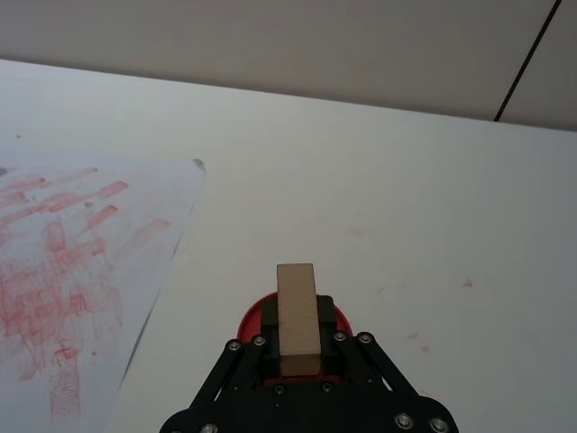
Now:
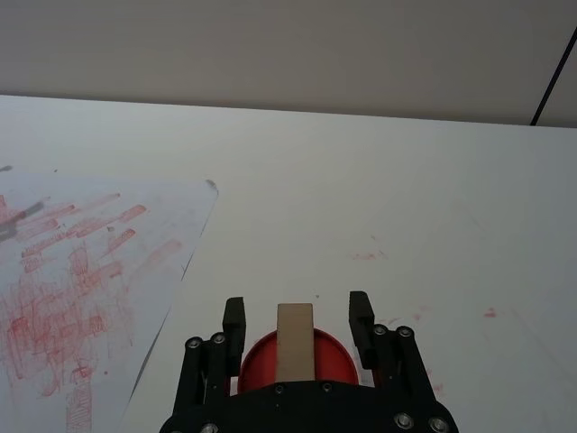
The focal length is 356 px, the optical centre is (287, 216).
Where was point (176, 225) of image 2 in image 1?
[162, 203]
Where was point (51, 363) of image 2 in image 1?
[28, 345]
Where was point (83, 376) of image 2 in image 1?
[67, 357]
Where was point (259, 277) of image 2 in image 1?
[253, 258]
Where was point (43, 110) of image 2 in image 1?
[0, 73]
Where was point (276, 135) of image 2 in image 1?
[263, 120]
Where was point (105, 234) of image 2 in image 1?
[83, 209]
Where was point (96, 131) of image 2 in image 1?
[66, 101]
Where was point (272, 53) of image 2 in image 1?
[263, 36]
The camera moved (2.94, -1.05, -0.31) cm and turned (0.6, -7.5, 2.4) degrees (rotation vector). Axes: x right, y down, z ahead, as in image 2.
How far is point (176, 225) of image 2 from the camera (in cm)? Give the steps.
Match in image 1: (162, 203)
Lens distortion: small
Corrected for the turn = (162, 203) rotated by (-0.6, 7.5, -2.4) degrees = (212, 211)
Parallax in x = 212 - 176 = 36 px
Pixels from centre = 212 - 287 = -75 px
Depth = (focal length * move right - pixels from centre * move ahead) / parallax = (356 * 2.94 - (-75) * (-0.31)) / 36 = (1046.64 - 23.25) / 36 = 1023.39 / 36 = 28.4 cm
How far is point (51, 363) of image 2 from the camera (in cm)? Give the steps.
Match in image 1: (28, 345)
Lens distortion: small
Corrected for the turn = (28, 345) rotated by (-0.6, 7.5, -2.4) degrees = (98, 348)
Parallax in x = 98 - 51 = 47 px
Pixels from centre = 98 - 287 = -189 px
Depth = (focal length * move right - pixels from centre * move ahead) / parallax = (356 * 2.94 - (-189) * (-0.31)) / 47 = (1046.64 - 58.59) / 47 = 988.05 / 47 = 21.0 cm
